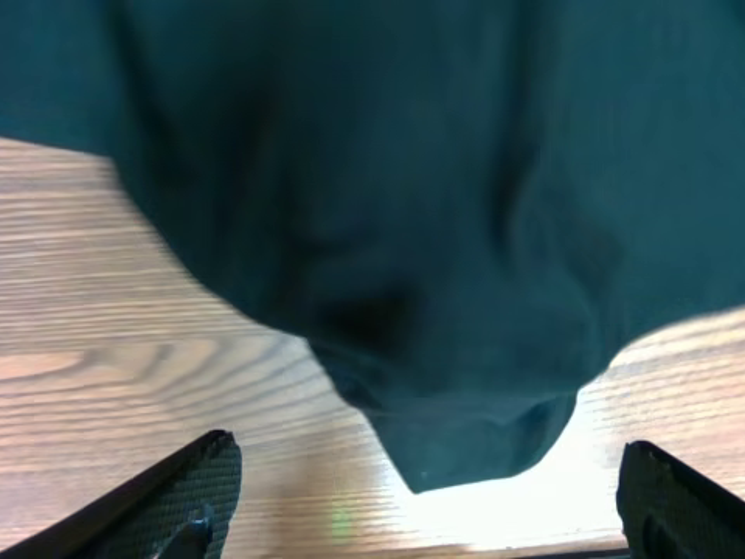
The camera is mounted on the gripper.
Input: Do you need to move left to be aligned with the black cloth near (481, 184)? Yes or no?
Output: No.
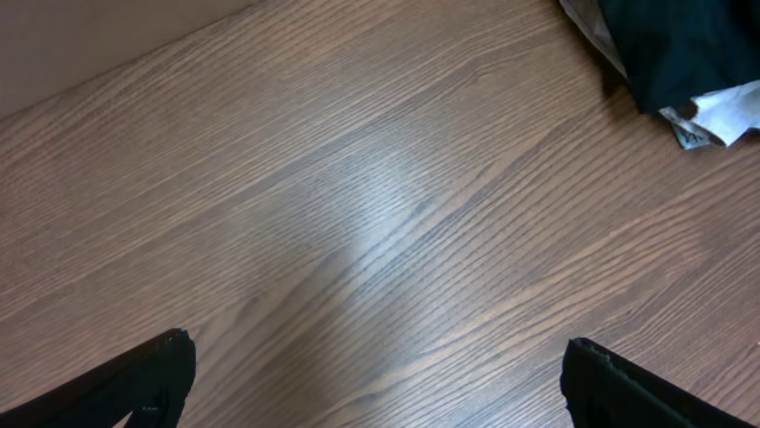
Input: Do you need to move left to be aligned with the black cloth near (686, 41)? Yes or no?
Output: No.
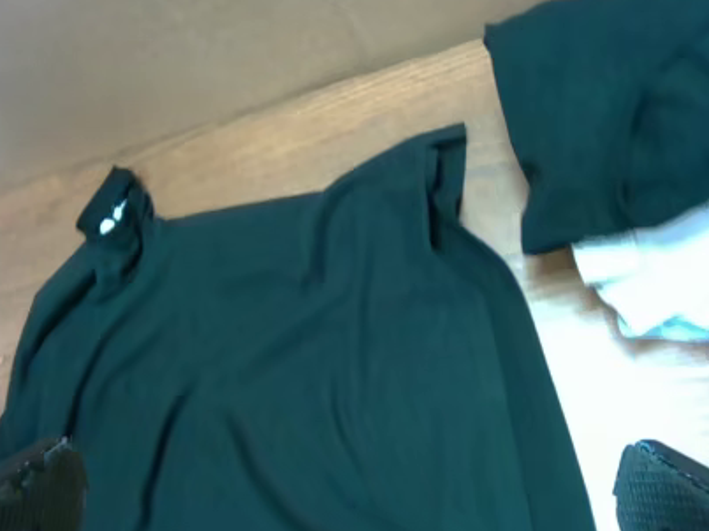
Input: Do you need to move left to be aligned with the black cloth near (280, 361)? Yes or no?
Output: Yes.
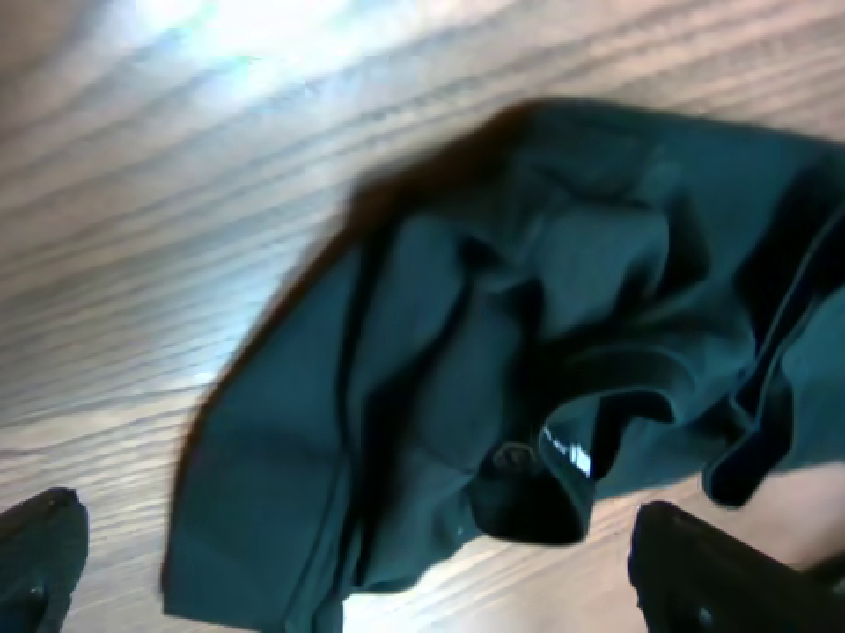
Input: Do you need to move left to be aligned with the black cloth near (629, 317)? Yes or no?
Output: No.
